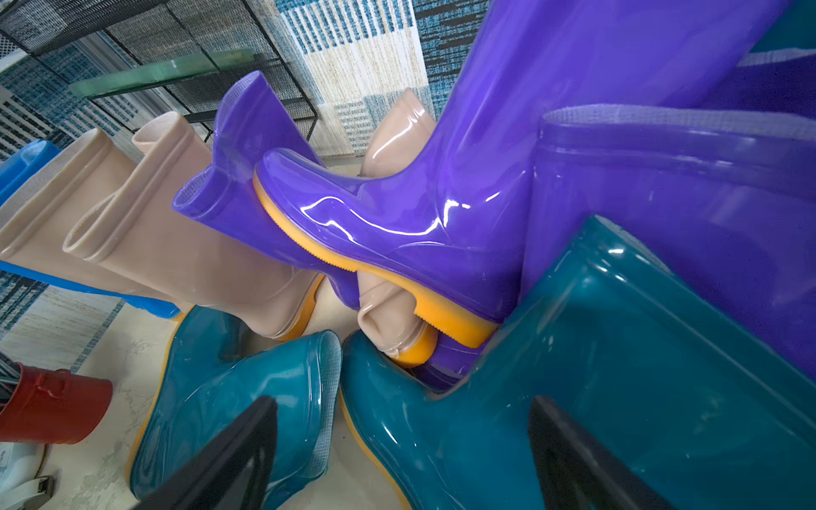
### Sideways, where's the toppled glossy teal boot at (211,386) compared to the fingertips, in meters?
0.21m to the left

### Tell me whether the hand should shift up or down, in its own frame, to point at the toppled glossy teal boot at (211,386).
down

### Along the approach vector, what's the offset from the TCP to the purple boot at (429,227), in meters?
0.13m

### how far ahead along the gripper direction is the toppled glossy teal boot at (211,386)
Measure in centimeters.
16cm

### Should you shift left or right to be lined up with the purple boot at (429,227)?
right

